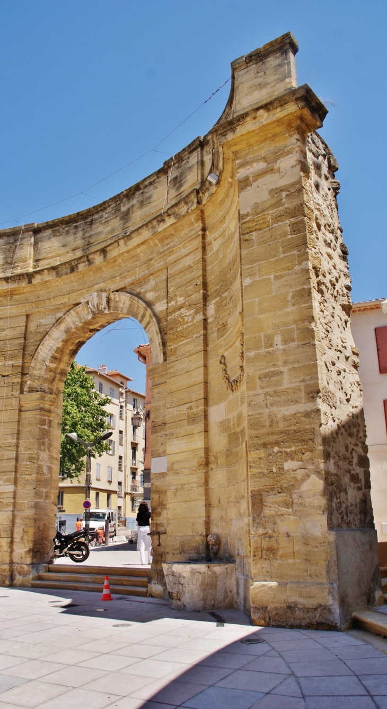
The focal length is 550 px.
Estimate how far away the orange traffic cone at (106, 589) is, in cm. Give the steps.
Edges: (105, 575), (110, 600)
Physical size ≈ 32.1 cm
Size in the image = sqrt((110 - 105)^2 + (600 - 575)^2) = 25 px
Distance from the camera = focal length * physical size / size in the image = 550 * 32.1 / 25 = 706.2 cm
